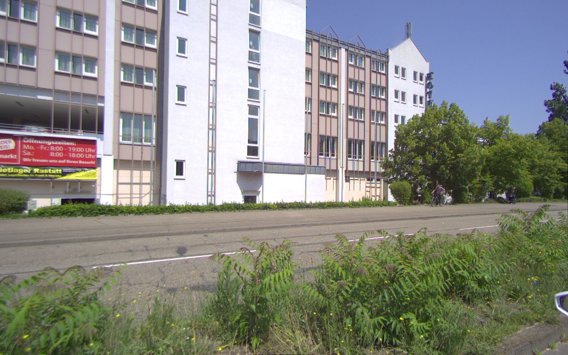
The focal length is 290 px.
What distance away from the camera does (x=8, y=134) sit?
18285 mm

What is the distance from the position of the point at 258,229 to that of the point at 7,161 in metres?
18.7

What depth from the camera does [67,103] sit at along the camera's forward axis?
21640mm

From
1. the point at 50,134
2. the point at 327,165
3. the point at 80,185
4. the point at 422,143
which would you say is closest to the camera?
the point at 50,134

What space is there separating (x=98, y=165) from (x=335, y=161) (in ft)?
70.0

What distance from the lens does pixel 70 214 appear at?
1230 cm

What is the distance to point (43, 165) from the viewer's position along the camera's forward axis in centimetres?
1917

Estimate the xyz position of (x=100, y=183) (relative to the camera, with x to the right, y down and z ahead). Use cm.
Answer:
(-1326, 26, 2083)

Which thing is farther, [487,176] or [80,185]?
[487,176]

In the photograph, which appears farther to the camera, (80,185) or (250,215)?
(80,185)

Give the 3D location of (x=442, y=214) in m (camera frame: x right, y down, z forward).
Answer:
(8.94, 1.95, 16.68)

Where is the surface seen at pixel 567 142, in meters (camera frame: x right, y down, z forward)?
(36.59, -4.62, 37.93)

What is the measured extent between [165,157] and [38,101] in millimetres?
10732

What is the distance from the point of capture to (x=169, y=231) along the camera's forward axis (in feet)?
31.4

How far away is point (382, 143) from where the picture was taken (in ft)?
114

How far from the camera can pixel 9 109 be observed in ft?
78.1

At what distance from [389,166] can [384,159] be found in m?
1.15

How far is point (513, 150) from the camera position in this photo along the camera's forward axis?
2798 cm

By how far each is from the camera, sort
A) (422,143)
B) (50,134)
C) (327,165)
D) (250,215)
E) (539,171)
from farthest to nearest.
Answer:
(539,171), (327,165), (422,143), (50,134), (250,215)

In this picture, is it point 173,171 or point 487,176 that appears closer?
point 173,171

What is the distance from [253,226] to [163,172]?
12468 mm

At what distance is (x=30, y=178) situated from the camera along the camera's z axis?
19.4m

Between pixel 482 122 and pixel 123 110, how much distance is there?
33791 millimetres
